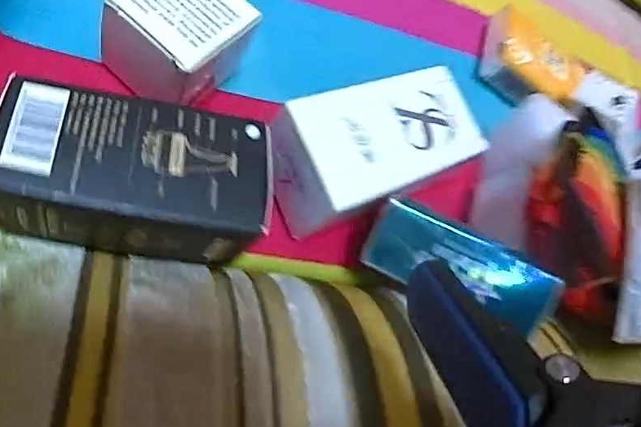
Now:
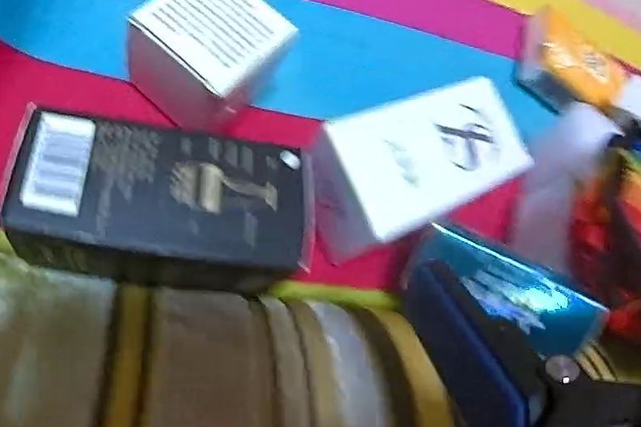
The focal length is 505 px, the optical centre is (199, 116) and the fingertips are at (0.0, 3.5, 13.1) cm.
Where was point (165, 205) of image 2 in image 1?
[133, 169]
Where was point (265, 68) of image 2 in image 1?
[231, 50]
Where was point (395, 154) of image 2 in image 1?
[353, 132]
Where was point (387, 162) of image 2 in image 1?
[346, 139]
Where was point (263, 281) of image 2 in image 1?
[225, 248]
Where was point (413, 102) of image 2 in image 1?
[372, 86]
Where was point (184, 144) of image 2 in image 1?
[153, 114]
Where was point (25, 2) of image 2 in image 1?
out of view
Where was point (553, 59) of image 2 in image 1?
[513, 56]
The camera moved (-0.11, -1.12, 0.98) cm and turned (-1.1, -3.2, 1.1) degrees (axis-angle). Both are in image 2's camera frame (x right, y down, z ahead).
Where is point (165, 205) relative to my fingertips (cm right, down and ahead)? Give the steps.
Match in image 1: (133, 169)
Lens distortion: small
Corrected for the turn = (133, 169) rotated by (1.1, 3.2, -1.1) degrees = (163, 160)
Shift in y = 160 - 205 = -45 px
Pixels from centre = 160 - 116 = 44 px
Depth = (focal length · move down - pixels from centre · move ahead) / shift = (505 · (-1.12) - 44 · 0.98) / (-45) = (-565.6 - 43.12) / (-45) = -608.72 / (-45) = 13.5 cm
Right of the camera = (x - centre x) · depth / focal length = (165 - 199) · 13.5 / 505 = -0.9 cm
Down from the camera = (y - centre y) · depth / focal length = (205 - 116) · 13.5 / 505 = 2.4 cm
Offset = (right, down, depth) - fingertips = (-0.9, 2.4, 13.5) - (0.0, 3.5, 13.1) = (-0.9, -1.1, 0.4) cm
Between the fingers? maybe
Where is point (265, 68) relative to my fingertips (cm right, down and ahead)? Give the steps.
Match in image 1: (231, 50)
Lens distortion: small
Corrected for the turn = (231, 50) rotated by (1.1, 3.2, -1.1) degrees = (258, 39)
Shift in y = 39 - 68 = -29 px
Pixels from centre = 39 - 116 = -77 px
Depth = (focal length · move down - pixels from centre · move ahead) / shift = (505 · (-1.12) - (-77) · 0.98) / (-29) = (-565.6 - (-75.46)) / (-29) = -490.14 / (-29) = 16.9 cm
Right of the camera = (x - centre x) · depth / focal length = (265 - 199) · 16.9 / 505 = 2.2 cm
Down from the camera = (y - centre y) · depth / focal length = (68 - 116) · 16.9 / 505 = -1.6 cm
Offset = (right, down, depth) - fingertips = (2.2, -1.6, 16.9) - (0.0, 3.5, 13.1) = (2.2, -5.1, 3.8) cm
Between the fingers? no
